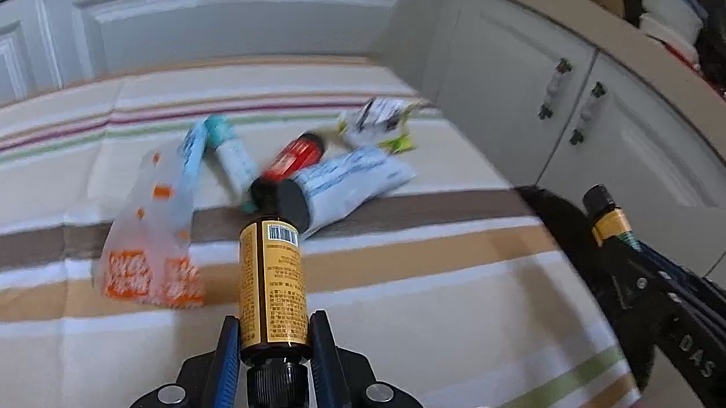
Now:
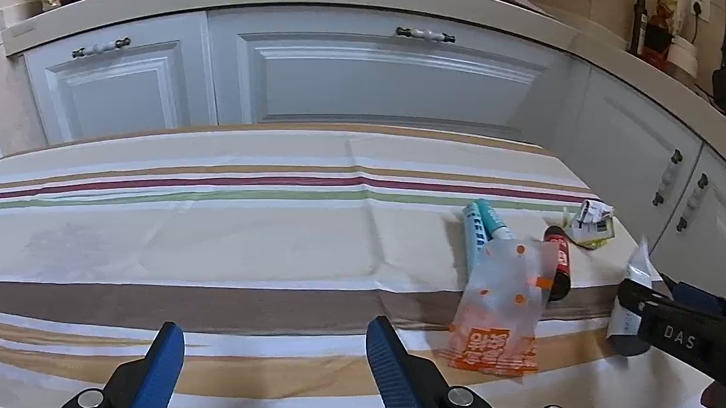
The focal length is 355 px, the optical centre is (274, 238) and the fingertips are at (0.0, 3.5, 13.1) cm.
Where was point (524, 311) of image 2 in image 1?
[152, 227]
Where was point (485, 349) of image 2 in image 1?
[128, 275]
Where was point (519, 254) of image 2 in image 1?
[154, 164]
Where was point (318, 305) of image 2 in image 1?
[15, 245]
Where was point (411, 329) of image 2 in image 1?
[79, 259]
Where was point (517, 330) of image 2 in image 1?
[155, 251]
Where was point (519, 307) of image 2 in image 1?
[144, 223]
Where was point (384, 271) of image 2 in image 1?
[78, 205]
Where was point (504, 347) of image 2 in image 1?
[150, 271]
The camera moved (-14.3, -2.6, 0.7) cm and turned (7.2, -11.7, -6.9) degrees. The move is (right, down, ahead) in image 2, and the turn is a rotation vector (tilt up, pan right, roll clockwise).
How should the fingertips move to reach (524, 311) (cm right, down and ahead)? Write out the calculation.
Match in image 1: (152, 227)
Lens distortion: too large to triangulate
Depth by eye ≈ 13.9 cm
Right of the camera ≈ 12.2 cm
Down from the camera ≈ 3.6 cm
From the fingertips = (right, down, depth) − fingertips = (12.2, 3.6, 13.9) − (0.0, 3.5, 13.1) = (12.2, 0.1, 0.8) cm
Would the fingertips close on that exact spot? no
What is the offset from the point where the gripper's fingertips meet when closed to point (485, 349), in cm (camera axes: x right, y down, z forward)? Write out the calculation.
Match in image 1: (128, 275)
Lens distortion: too large to triangulate
Depth by eye ≈ 15.0 cm
Right of the camera ≈ 10.7 cm
Down from the camera ≈ 5.6 cm
From the fingertips = (right, down, depth) − fingertips = (10.7, 5.6, 15.0) − (0.0, 3.5, 13.1) = (10.7, 2.1, 1.9) cm
Would the fingertips close on that exact spot? no
